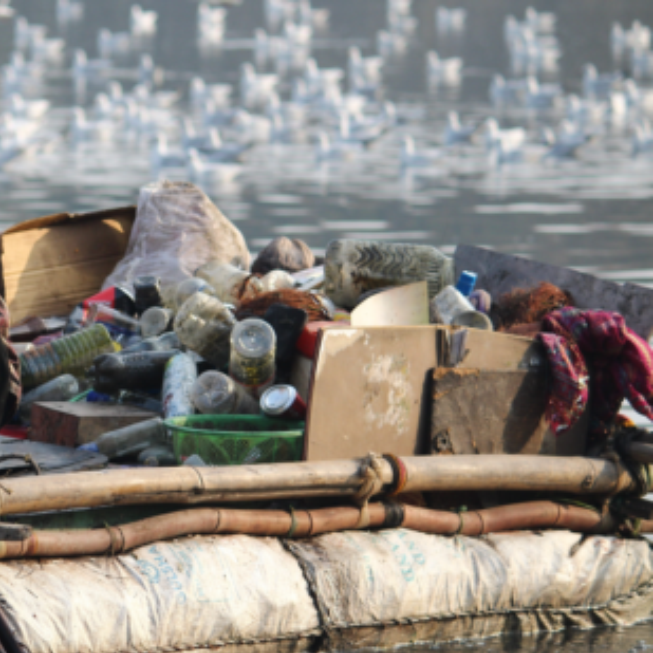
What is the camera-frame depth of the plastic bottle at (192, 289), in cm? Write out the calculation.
Opposite edges: (166, 304), (211, 286)
Actual span parallel to the image plane ≈ 18.4 cm
Span in the image = √((211 - 166)² + (304 - 286)²) = 48 px
Focal length ≈ 3170 px
Distance from the camera = focal length · actual span / span in the image = 3170 · 18.4 / 48 = 1215.2 cm
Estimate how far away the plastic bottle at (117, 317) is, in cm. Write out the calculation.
Opposite edges: (88, 311), (139, 326)
Actual span parallel to the image plane ≈ 20.7 cm
Span in the image = √((139 - 88)² + (326 - 311)²) = 53 px
Distance from the camera = focal length · actual span / span in the image = 3170 · 20.7 / 53 = 1238.1 cm
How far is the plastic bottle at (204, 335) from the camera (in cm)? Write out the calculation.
Opposite edges: (174, 317), (229, 355)
Actual span parallel to the image plane ≈ 22.7 cm
Span in the image = √((229 - 174)² + (355 - 317)²) = 67 px
Distance from the camera = focal length · actual span / span in the image = 3170 · 22.7 / 67 = 1074.0 cm
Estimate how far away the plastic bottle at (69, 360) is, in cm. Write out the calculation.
Opposite edges: (20, 380), (117, 344)
Actual span parallel to the image plane ≈ 37.4 cm
Span in the image = √((117 - 20)² + (380 - 344)²) = 103 px
Distance from the camera = focal length · actual span / span in the image = 3170 · 37.4 / 103 = 1151.0 cm
